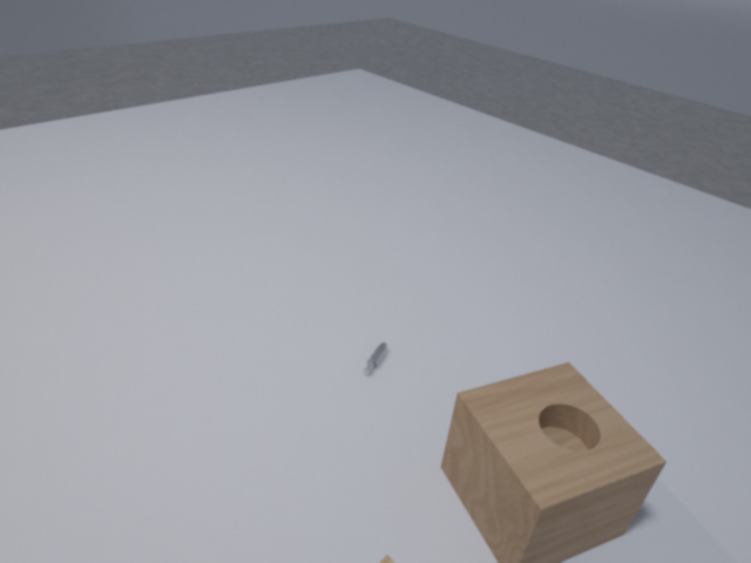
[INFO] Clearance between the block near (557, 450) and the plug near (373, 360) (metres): 0.097
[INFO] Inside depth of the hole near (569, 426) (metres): 0.021
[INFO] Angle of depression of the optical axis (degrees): 35
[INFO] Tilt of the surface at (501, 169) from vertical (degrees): 90
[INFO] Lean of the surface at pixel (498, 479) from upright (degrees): 0
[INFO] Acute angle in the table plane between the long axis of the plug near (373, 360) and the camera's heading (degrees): 21
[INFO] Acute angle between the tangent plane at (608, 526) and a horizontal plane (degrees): 90
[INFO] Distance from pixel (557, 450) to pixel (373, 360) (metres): 0.178
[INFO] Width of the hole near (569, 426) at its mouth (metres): 0.035
